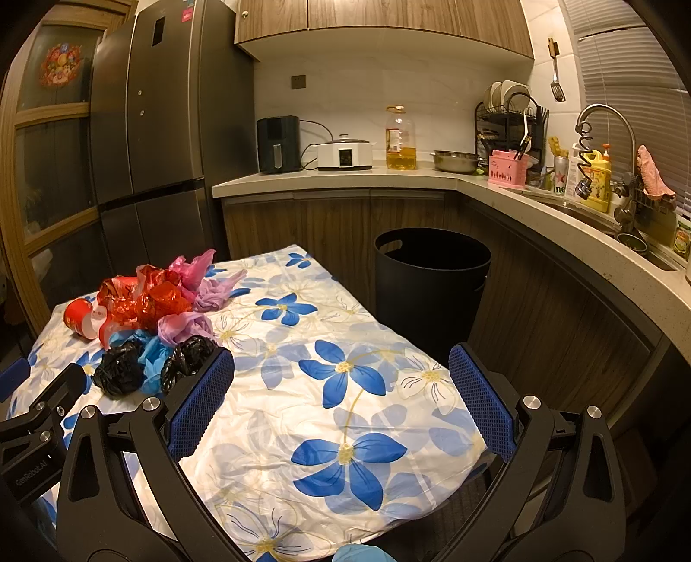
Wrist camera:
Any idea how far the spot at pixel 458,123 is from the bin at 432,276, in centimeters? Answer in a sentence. That's roughly 138.7 centimeters.
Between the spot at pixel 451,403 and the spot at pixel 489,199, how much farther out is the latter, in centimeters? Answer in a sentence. My estimate is 38.8 centimeters.
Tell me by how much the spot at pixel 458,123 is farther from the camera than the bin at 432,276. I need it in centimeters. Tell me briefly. Around 89.3 centimeters, I think.
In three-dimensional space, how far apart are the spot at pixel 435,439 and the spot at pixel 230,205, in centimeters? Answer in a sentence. I get 106.6 centimeters.
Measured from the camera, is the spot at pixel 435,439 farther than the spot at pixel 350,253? nope
